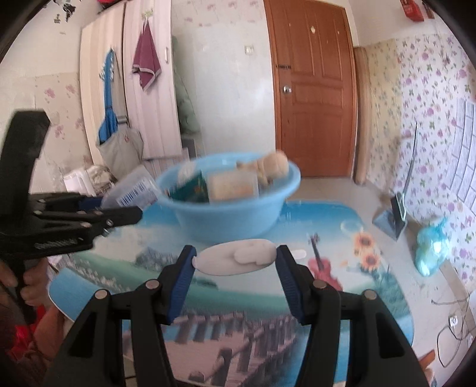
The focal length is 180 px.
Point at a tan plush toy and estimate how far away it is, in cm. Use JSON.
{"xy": [271, 167], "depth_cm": 26.3}
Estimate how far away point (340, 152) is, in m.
1.606
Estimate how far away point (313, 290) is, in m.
0.071
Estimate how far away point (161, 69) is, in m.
0.704
